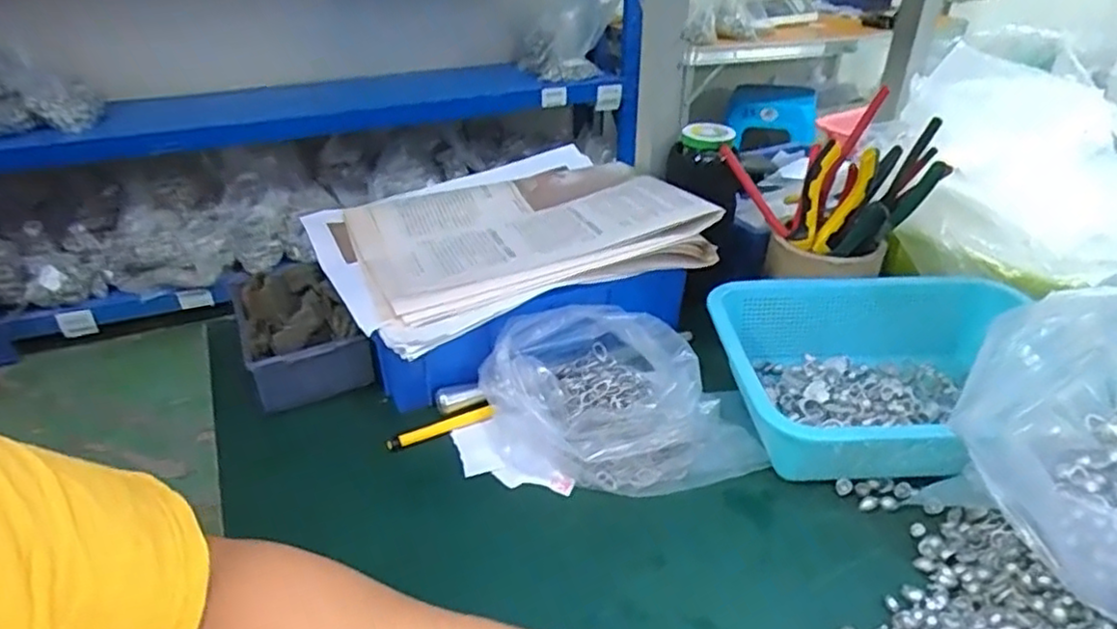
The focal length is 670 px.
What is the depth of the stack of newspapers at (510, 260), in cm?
59.7
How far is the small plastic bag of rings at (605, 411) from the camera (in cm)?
50.6
